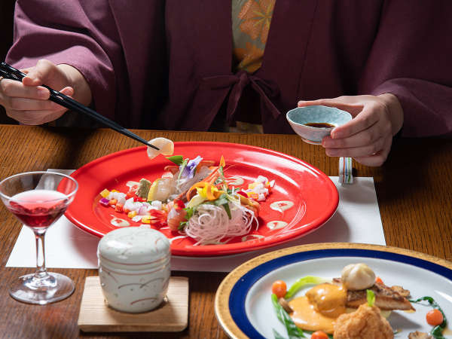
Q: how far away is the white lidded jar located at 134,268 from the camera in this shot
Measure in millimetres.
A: 713
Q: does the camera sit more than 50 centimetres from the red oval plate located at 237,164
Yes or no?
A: Yes.
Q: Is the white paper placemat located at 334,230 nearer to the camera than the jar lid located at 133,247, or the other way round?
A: jar lid
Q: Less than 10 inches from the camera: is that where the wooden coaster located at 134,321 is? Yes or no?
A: No.
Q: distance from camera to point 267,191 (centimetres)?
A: 100.5
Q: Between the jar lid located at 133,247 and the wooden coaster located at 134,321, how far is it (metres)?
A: 0.066
